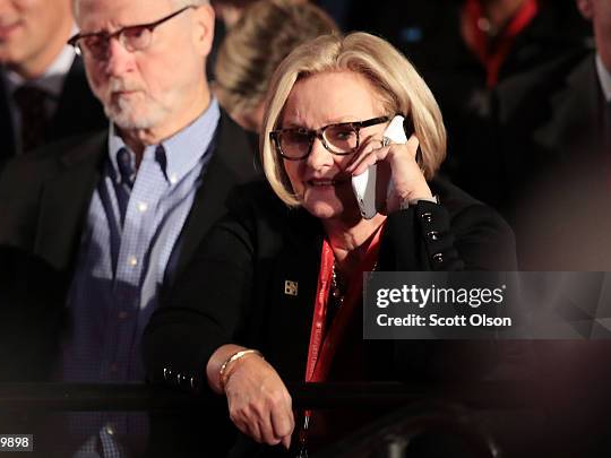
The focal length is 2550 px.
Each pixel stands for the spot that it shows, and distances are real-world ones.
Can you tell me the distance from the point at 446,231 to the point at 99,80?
1945 millimetres

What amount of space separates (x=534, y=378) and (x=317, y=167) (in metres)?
1.00

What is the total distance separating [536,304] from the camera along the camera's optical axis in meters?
5.17

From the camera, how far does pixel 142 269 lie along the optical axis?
681 centimetres

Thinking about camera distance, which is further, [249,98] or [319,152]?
[249,98]

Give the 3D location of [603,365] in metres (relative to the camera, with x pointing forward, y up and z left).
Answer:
(4.86, -0.26, -0.57)

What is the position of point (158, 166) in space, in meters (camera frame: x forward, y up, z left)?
(7.03, 0.17, 0.40)

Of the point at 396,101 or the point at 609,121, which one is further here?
the point at 609,121

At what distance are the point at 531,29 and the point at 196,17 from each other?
242cm

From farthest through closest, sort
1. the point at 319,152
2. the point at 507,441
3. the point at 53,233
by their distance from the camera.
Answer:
the point at 53,233, the point at 319,152, the point at 507,441

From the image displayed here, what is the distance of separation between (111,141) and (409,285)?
2199mm

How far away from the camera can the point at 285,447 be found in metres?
5.38

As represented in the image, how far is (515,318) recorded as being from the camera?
16.8 feet

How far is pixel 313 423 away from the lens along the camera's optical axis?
5.45 metres

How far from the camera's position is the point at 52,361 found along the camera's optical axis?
23.0 ft

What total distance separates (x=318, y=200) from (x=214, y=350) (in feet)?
1.64

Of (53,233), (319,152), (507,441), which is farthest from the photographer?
(53,233)

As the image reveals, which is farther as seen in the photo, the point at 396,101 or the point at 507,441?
the point at 396,101

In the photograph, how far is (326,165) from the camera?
5695 mm

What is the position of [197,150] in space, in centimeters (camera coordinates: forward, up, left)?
(707, 22, 30)

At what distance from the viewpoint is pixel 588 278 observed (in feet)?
17.3

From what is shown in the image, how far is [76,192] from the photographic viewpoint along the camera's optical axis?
722 centimetres

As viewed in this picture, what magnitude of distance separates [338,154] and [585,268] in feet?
5.03
